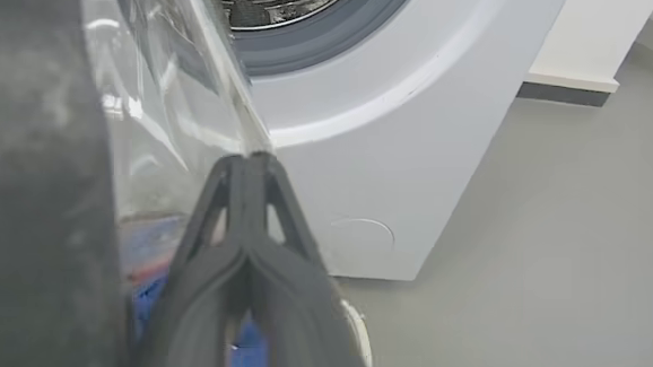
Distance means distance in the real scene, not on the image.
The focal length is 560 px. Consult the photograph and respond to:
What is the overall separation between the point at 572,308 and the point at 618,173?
44.7cm

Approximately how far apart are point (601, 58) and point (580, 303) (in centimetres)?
68.1

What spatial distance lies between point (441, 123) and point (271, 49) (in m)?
0.198

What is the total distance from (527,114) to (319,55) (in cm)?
87.1

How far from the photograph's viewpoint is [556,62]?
128.8 cm

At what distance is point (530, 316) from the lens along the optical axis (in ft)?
2.760

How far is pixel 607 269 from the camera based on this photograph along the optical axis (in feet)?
3.146

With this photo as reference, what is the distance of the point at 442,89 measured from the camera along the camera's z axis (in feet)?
1.867

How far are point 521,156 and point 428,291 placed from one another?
45.6 centimetres

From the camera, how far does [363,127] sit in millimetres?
588

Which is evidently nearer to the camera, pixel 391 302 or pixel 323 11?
pixel 323 11

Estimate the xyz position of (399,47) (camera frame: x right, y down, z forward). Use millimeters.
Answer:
(70, -135, 552)

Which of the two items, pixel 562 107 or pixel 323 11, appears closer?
pixel 323 11

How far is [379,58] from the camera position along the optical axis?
21.92 inches

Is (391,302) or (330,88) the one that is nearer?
(330,88)

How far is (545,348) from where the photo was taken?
2.636ft

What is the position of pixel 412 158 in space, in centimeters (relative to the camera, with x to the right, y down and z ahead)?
(9.3, -2.8, 63.1)

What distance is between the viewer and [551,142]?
1222mm

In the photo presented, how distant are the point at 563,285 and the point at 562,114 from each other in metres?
0.557

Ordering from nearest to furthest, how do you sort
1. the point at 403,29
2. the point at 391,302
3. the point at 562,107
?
the point at 403,29 < the point at 391,302 < the point at 562,107

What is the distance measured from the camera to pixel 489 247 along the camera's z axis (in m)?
0.931

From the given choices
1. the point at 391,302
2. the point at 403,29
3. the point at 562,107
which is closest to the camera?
the point at 403,29

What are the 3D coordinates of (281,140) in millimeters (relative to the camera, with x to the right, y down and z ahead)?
(-49, -45, 587)
